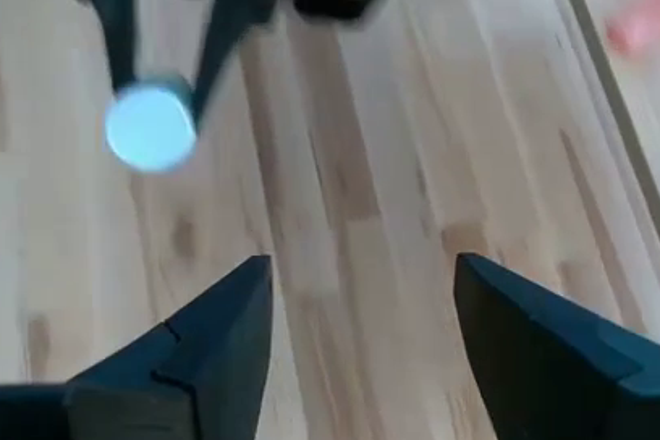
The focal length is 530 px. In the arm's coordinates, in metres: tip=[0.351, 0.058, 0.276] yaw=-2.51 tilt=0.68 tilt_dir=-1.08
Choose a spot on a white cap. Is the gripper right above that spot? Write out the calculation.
White cap: at (148, 122)
Spot straight below the gripper: (292, 332)
Error right in the image ≈ -0.060 m
Error up in the image ≈ 0.054 m
Image right, in the arm's axes = (cos(yaw), sin(yaw)) = (cos(-2.51), sin(-2.51)) = (-0.807, -0.590)
Image up, in the arm's axes = (-sin(yaw), cos(yaw)) = (0.590, -0.807)
Move = error right × image right + error up × image up = -0.060 × (-0.807, -0.590) + 0.054 × (0.590, -0.807) = (0.080, -0.008) m
New position = tip + move = (0.351, 0.058) + (0.080, -0.008) = (0.431, 0.050) m
Length of the move = √(0.080² + (-0.008)²) = 0.080 m
Lined up (within 0.02 m)? 0.080 ≥ 0.02, so no
